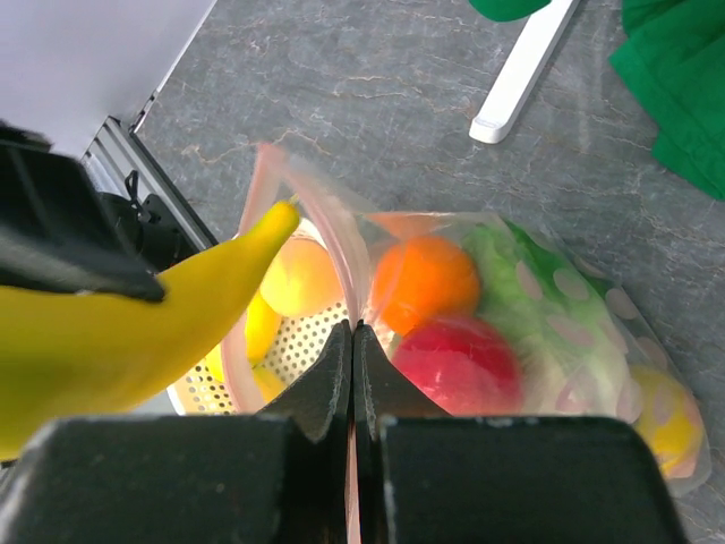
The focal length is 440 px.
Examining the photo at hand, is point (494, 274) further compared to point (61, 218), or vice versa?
point (494, 274)

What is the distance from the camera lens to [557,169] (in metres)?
0.40

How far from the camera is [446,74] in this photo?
46.3cm

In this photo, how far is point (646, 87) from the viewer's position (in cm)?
36.0

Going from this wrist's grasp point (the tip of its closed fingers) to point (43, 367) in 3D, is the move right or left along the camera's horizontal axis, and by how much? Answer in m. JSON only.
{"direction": "left", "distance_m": 0.092}

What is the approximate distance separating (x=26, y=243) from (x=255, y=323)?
336 mm

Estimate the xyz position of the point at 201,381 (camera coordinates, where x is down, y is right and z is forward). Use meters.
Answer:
(0.120, -0.176, 0.487)

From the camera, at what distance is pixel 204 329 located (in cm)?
17.3

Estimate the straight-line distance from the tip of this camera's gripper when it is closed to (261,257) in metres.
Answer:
0.07

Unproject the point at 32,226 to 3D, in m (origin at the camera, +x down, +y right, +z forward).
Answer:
(-0.016, -0.108, 0.145)

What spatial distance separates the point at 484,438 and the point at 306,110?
0.56m

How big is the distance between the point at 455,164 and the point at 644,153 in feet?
0.53

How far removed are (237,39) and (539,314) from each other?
0.58 metres

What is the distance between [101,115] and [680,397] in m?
0.88

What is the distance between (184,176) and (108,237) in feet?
1.69

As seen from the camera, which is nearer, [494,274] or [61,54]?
[494,274]

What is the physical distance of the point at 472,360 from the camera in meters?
0.27

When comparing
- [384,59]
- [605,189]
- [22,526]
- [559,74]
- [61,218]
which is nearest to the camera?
[22,526]

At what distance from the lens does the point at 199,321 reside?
0.17 m

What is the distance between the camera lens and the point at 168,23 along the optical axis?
712 mm

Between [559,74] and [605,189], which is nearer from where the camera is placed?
[605,189]

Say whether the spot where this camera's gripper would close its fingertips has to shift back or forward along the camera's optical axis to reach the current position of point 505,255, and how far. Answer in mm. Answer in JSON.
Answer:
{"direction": "forward", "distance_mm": 157}

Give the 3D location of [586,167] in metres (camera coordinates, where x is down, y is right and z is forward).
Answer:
(-0.093, 0.198, 0.386)

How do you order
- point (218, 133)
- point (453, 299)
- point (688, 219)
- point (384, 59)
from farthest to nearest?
point (218, 133) → point (384, 59) → point (688, 219) → point (453, 299)

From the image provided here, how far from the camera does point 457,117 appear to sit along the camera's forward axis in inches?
17.74

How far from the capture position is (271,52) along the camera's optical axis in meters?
0.59

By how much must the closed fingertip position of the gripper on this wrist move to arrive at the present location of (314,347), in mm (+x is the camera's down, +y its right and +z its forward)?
(59, -47, 325)
